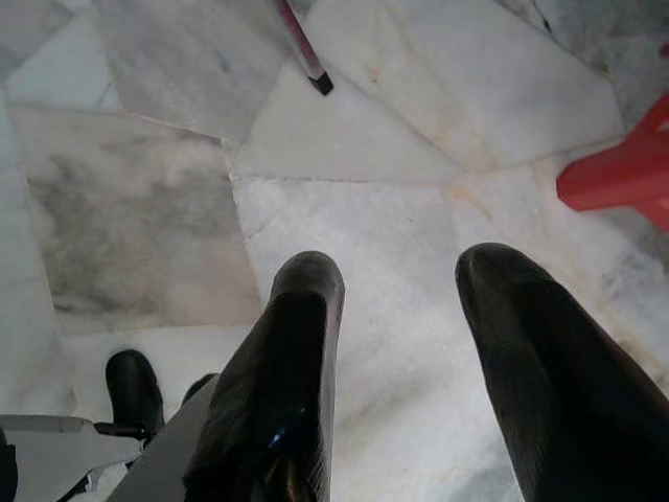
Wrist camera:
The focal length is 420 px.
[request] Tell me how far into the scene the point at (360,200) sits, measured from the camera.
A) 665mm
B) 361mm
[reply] A
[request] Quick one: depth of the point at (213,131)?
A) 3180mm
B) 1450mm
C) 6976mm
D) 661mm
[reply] D
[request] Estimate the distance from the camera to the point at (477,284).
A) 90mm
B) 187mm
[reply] A
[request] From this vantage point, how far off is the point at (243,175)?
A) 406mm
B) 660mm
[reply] B
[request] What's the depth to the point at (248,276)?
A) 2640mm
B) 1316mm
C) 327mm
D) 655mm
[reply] D
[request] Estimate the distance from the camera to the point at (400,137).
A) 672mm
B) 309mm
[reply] A
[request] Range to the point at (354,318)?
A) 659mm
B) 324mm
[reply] A
